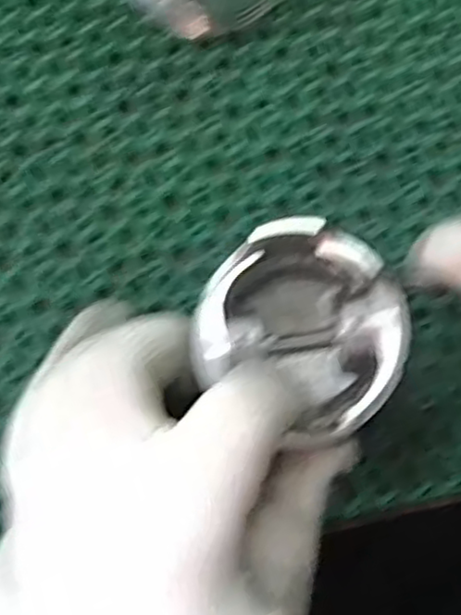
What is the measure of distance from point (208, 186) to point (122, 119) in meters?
0.04

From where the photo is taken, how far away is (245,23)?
0.876 feet

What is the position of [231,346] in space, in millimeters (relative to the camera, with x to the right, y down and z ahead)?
(1, 12, 212)

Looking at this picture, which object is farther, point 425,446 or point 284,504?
point 425,446

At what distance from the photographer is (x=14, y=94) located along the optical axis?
0.27m

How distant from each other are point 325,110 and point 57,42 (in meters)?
0.11

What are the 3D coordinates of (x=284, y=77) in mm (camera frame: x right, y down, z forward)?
(22, -92, 263)

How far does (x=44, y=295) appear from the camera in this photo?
0.853 ft

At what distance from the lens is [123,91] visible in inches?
10.54

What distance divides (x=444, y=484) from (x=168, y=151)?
0.16 metres

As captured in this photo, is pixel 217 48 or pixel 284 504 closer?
pixel 284 504

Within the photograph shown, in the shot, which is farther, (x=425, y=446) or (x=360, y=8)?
(x=360, y=8)

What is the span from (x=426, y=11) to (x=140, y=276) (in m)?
0.16

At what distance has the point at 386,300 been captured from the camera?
0.21 metres

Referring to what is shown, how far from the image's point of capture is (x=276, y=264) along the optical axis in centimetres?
23.8

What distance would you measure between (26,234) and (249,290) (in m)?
0.09

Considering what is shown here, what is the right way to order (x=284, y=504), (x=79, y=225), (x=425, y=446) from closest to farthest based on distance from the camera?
(x=284, y=504) < (x=425, y=446) < (x=79, y=225)

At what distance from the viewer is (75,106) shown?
0.27 meters

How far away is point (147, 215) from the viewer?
261 mm

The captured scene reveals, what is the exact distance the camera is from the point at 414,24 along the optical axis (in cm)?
26.2

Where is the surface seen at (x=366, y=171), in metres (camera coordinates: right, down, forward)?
(0.053, -0.053, 0.255)

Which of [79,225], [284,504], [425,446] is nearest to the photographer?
[284,504]
